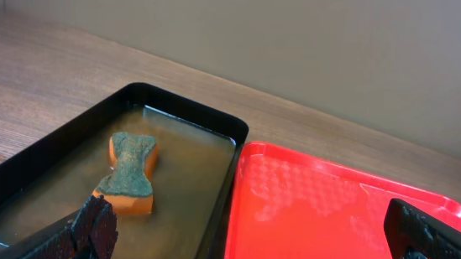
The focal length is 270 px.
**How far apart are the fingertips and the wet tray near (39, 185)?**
Estimated at 25.5 cm.

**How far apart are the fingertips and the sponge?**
Estimated at 19.5 cm.

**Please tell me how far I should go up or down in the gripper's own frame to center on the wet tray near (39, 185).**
It's 9.7 cm down.

